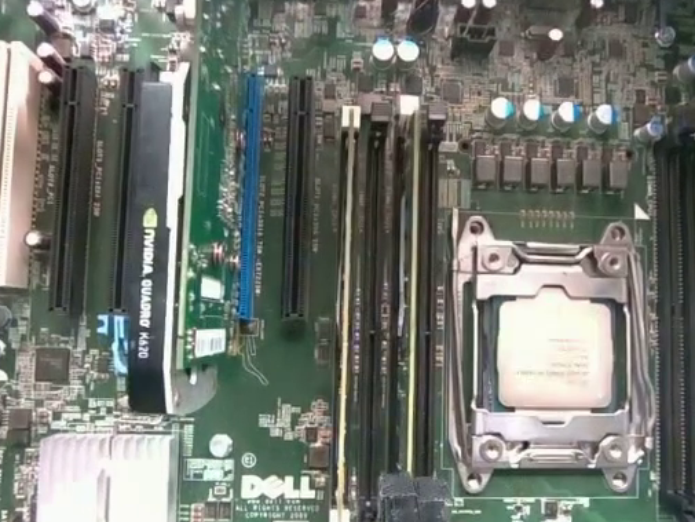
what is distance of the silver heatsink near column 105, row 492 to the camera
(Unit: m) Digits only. 0.184
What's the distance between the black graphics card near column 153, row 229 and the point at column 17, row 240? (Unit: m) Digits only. 0.090
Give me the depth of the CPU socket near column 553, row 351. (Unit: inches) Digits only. 7.7
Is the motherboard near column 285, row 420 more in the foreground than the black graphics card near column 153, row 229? no
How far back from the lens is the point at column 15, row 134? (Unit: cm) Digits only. 19.7
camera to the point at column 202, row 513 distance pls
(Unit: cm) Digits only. 19.3
